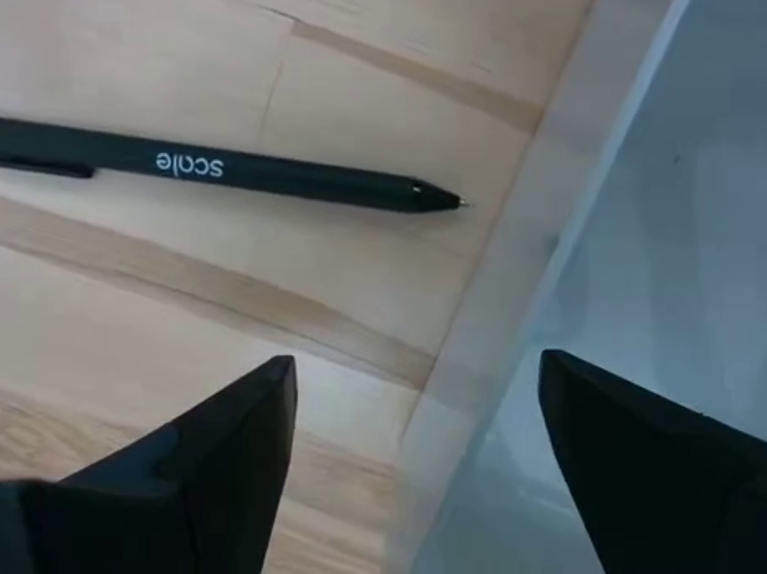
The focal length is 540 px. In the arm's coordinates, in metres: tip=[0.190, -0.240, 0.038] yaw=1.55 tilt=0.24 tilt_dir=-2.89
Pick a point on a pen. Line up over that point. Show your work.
Pen: pixel (28, 147)
Spot straight below the gripper: (411, 326)
Error right in the picture ≈ -0.109 m
Error up in the picture ≈ 0.054 m
Picture right, in the arm's axes = (cos(yaw), sin(yaw)) = (cos(1.55), sin(1.55)) = (0.021, 1.000)
Picture up, in the arm's axes = (-sin(yaw), cos(yaw)) = (-1.000, 0.021)
Move = error right * picture right + error up * picture up = -0.109 * (0.021, 1.000) + 0.054 * (-1.000, 0.021) = (-0.056, -0.108) m
New position = tip + move = (0.190, -0.240) + (-0.056, -0.108) = (0.134, -0.348) m
Length of the move = sqrt((-0.056)^2 + (-0.108)^2) = 0.122 m
Already lined up (within 0.02 m)? 0.122 >= 0.02, so no
